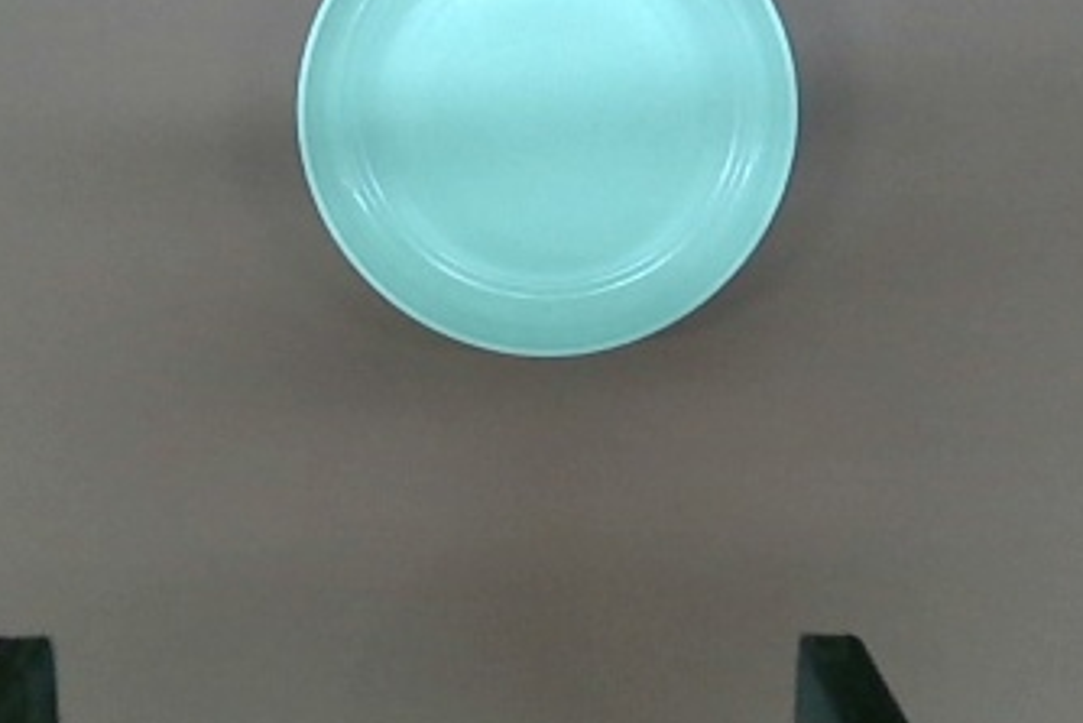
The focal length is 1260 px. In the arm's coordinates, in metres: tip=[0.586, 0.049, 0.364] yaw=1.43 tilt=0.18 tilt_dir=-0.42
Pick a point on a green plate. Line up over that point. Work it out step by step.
Green plate: pixel (546, 85)
Where the gripper would land: (527, 111)
Offset right in the picture ≈ 0.008 m
Offset up in the picture ≈ 0.010 m
Picture right, in the arm's axes = (cos(yaw), sin(yaw)) = (cos(1.43), sin(1.43)) = (0.140, 0.990)
Picture up, in the arm's axes = (-sin(yaw), cos(yaw)) = (-0.990, 0.140)
Move = offset right × picture right + offset up × picture up = 0.008 × (0.140, 0.990) + 0.010 × (-0.990, 0.140) = (-0.009, 0.009) m
New position = tip + move = (0.586, 0.049) + (-0.009, 0.009) = (0.577, 0.058) m
Length of the move = √((-0.009)² + 0.009²) = 0.013 m
Lined up before moving (within 0.02 m)? 0.013 < 0.02, so yes
